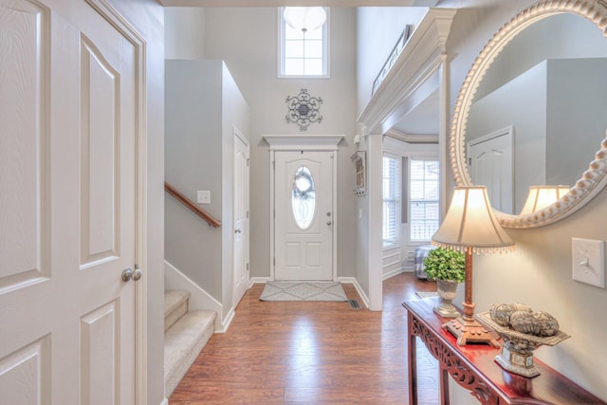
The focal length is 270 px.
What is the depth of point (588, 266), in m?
0.725
